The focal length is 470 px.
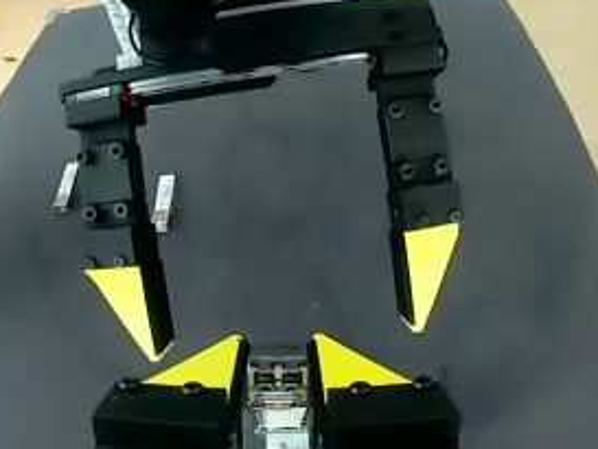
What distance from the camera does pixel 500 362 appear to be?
0.988 ft

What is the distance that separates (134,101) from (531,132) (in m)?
0.39

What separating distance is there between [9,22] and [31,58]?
2231mm

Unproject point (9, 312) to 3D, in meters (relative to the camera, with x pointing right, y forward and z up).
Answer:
(-0.250, 0.342, -0.083)

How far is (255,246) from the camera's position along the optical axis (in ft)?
1.21

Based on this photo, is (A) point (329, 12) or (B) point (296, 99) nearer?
(A) point (329, 12)

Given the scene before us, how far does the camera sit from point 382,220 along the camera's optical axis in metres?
0.37

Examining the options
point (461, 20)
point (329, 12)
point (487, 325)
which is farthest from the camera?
point (461, 20)

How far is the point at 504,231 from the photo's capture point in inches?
14.10

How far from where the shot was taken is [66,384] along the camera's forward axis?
31.0 centimetres

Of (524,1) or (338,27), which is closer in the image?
(338,27)

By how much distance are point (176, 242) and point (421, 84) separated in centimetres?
27.5

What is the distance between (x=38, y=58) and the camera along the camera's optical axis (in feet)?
1.75

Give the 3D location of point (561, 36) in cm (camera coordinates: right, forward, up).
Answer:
(115.6, 165.7, 78.9)

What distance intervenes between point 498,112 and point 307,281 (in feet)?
0.86

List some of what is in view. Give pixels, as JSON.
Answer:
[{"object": "module", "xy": [277, 382]}]

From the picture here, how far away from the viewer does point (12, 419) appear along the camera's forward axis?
0.29 metres

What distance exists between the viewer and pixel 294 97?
0.46 meters
